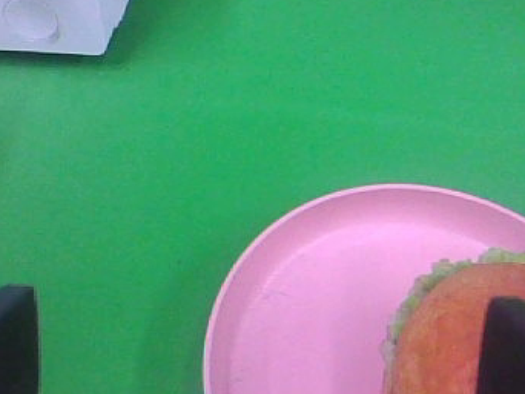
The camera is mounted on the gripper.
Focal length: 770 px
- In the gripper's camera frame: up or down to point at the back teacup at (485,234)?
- can't see any back teacup
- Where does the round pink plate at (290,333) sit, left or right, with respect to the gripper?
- right
